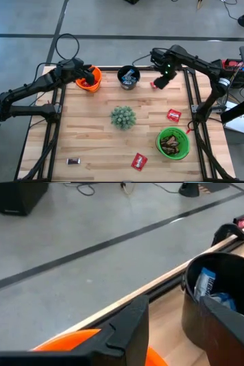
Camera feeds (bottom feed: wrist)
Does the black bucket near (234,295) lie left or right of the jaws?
right

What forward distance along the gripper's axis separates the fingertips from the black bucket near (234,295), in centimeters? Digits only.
28.4

